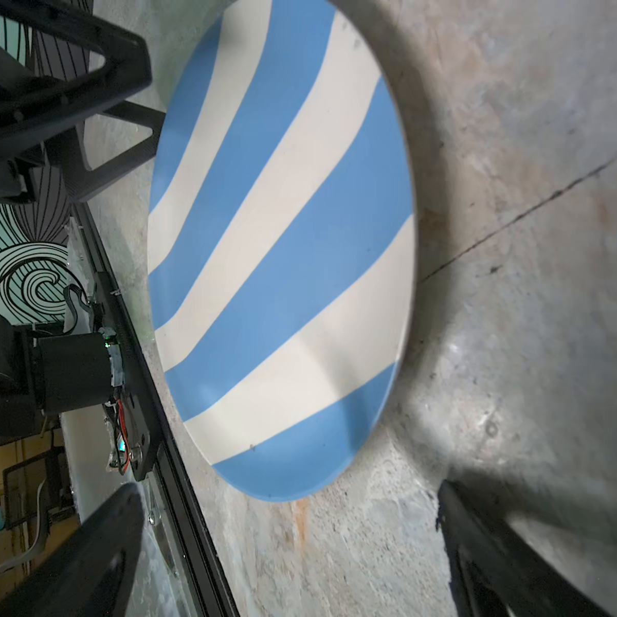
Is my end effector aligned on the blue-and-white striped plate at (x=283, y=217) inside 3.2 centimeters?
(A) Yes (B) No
(B) No

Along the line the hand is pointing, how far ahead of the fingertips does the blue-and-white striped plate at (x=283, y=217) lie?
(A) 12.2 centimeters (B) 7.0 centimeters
(B) 7.0 centimeters

